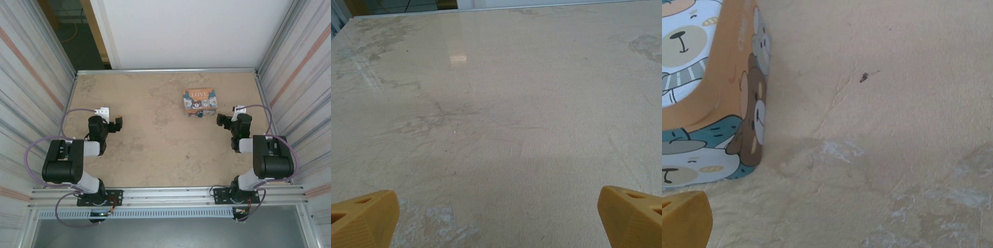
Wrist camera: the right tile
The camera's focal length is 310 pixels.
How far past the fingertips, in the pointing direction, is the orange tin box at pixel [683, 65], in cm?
4.7

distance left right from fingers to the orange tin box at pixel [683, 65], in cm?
left 7.3

